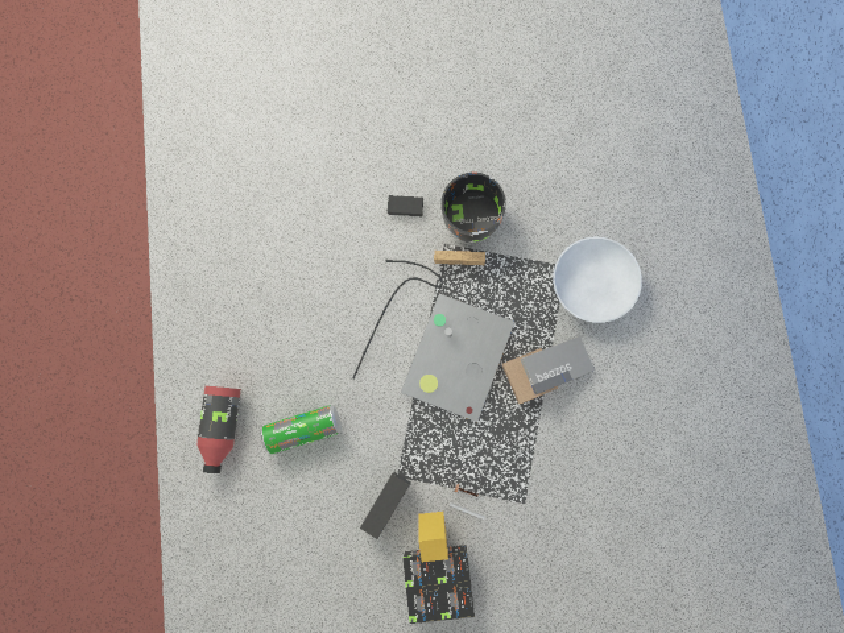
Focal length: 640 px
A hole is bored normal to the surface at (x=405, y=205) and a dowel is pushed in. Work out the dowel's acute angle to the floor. 90°
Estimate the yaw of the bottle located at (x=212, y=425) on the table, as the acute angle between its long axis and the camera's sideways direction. 85°
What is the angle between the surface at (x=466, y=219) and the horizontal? 0°
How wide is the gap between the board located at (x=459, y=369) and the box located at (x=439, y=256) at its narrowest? 5.8 centimeters
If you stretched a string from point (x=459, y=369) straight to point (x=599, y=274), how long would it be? 31.1 centimeters
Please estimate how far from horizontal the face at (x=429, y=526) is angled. 63°
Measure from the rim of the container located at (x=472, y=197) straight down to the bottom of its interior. 7.4 centimeters
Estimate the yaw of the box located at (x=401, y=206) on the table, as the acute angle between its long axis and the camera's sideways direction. 5°
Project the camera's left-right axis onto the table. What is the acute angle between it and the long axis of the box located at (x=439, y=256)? 3°
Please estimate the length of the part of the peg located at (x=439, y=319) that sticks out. 0.9 centimeters
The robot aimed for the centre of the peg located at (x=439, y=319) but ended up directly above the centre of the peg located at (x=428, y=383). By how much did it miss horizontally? 11.7 centimeters
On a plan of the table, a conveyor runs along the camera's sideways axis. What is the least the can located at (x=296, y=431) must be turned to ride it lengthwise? 17°
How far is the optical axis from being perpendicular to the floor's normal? 81°
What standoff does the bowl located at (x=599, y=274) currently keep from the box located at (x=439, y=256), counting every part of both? 12.4 centimeters
